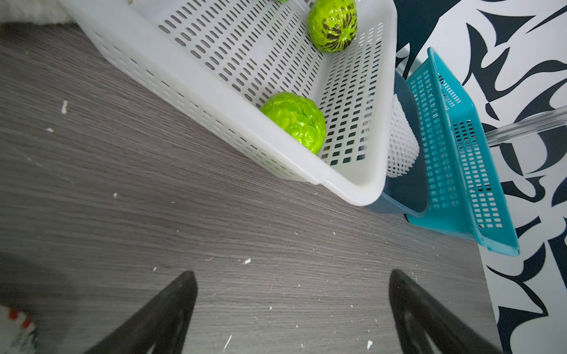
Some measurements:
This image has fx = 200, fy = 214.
Question: camera to point (92, 113) distance pls
(in cm) A rough figure will do. Return JSON.
Answer: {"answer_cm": 15}

Question: Where along the depth axis is point (318, 58), counting from the camera, in cm? A rough figure will do. Return JSON.
Answer: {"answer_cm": 33}

Question: If I'm looking through this camera, how far away is point (404, 280), in cm? A rough figure will do. Return JSON.
Answer: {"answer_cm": 8}

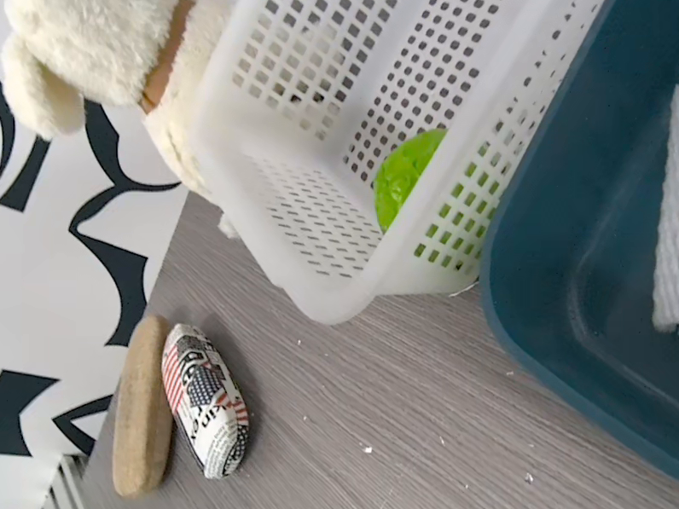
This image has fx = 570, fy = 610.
Question: camera to point (295, 51) distance pls
(in cm) A rough figure will do. Return JSON.
Answer: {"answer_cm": 44}

Question: Where along the depth axis is point (569, 79), counting from the camera, in cm? A rough figure will do. Return JSON.
Answer: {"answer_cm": 24}

Question: If I'm looking through this camera, how far away is point (651, 8), in cm? A rough figure will do. Return JSON.
Answer: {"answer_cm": 25}

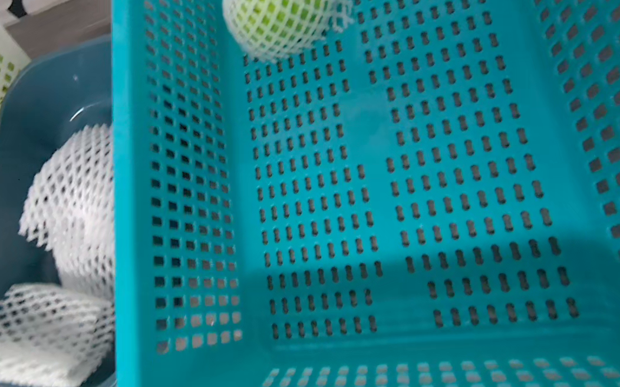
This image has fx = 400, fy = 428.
Question: camera to point (294, 294) distance pls
(in cm) A rough figure will do. Return JSON.
Answer: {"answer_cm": 27}

Question: Where along the depth axis is point (238, 161), counting from the camera, in cm? A rough figure will do. Return JSON.
Answer: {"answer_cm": 30}

Question: If I'm looking through this camera, how far away is point (349, 341), in cm? A rough figure will do. Return JSON.
Answer: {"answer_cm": 25}

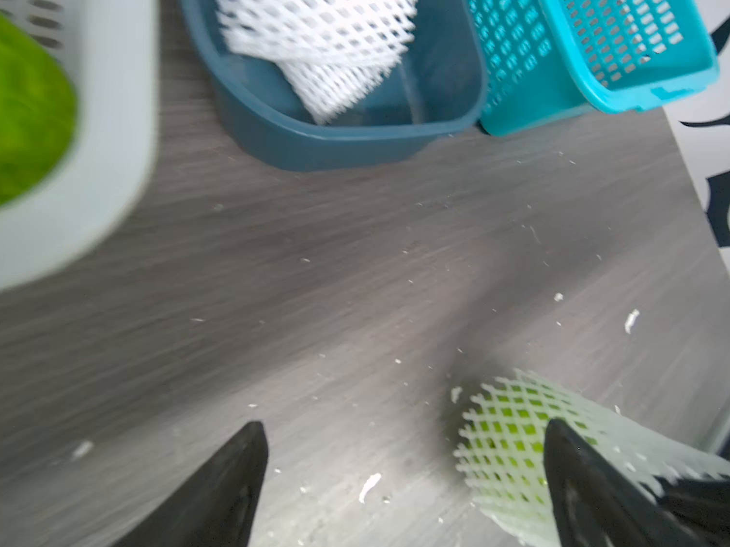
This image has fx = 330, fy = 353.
Question: camera to point (67, 437) distance pls
(in cm) A rough figure will do. Return JSON.
Answer: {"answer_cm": 15}

Question: Where along the depth axis is point (657, 96), counting from the camera, in cm? A rough figure will do. Return JSON.
Answer: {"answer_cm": 20}

Question: If I'm looking through this camera, how far away is point (314, 27), in cm? A rough figure will do. Return JSON.
Answer: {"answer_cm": 16}

